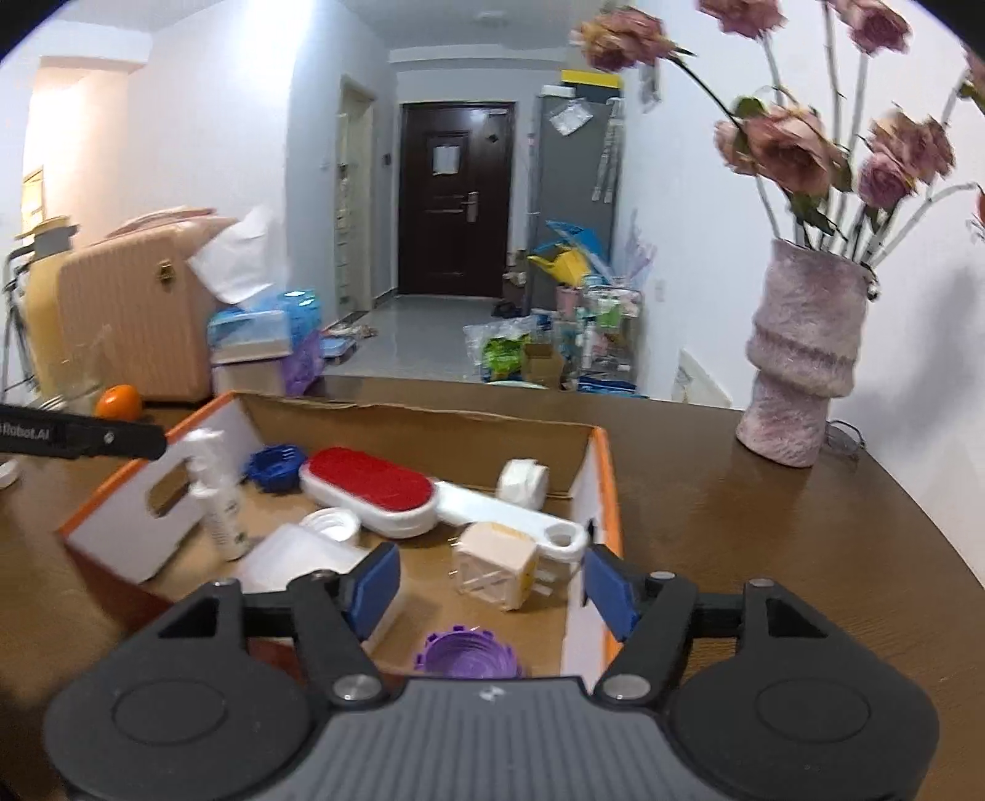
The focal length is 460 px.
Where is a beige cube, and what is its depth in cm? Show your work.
Location: (495, 564)
Edges: (454, 547), (533, 580)
Apparent size = sqrt((533 - 454)**2 + (580 - 547)**2) = 86 px
True size ~ 5.0 cm
Depth = focal length * true size / apparent size = 460 * 5.0 / 86 = 26.7 cm
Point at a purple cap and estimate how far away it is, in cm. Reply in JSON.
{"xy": [468, 654], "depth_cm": 19.3}
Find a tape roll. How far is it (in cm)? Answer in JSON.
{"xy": [522, 481], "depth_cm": 31.8}
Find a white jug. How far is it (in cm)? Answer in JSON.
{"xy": [296, 555], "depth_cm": 23.8}
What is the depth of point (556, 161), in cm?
241.5
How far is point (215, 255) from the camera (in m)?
0.412
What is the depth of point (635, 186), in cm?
204.4
